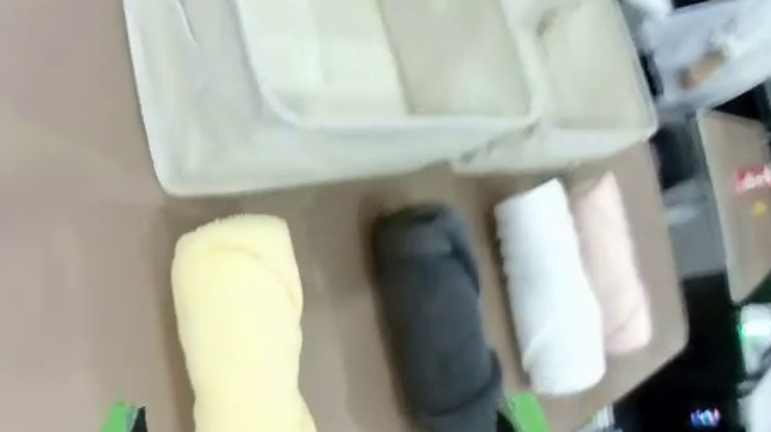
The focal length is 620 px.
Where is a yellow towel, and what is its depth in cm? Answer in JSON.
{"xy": [247, 402], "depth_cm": 35.6}
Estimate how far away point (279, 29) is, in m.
0.500
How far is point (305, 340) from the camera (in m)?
0.464
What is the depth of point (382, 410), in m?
0.497
